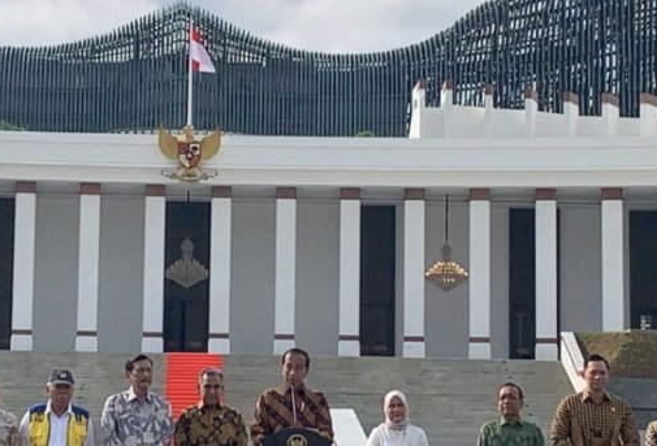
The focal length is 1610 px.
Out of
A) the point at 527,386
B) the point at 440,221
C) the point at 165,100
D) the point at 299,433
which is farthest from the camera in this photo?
the point at 165,100

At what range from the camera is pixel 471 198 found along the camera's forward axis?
33.4 m

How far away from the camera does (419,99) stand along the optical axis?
38209 mm

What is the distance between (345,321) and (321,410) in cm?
2194

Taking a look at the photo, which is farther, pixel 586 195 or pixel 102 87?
pixel 102 87

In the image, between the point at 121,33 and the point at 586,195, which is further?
the point at 121,33

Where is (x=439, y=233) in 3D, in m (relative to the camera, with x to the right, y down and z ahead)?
(2.42, 0.23, 35.14)

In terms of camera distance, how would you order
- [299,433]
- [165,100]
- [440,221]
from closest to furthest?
[299,433], [440,221], [165,100]

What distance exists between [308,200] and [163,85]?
10517mm

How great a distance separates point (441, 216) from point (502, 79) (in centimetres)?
1033

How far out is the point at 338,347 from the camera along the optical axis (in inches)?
1323

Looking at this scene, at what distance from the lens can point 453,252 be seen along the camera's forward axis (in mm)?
35092

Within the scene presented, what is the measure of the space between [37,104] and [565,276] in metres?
17.2

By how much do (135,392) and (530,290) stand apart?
981 inches

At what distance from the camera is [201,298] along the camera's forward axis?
36.1 meters

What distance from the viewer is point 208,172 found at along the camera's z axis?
107 ft

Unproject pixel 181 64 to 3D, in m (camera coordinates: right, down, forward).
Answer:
(-4.04, -4.37, 44.63)

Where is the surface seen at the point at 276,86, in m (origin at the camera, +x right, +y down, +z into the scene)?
(-1.44, -3.79, 44.84)

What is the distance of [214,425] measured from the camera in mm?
11429

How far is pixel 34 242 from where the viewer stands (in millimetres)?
34424

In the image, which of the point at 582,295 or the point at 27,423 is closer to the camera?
the point at 27,423

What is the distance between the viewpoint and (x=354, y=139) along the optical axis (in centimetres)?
3301

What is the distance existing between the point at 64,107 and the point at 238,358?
17.4m
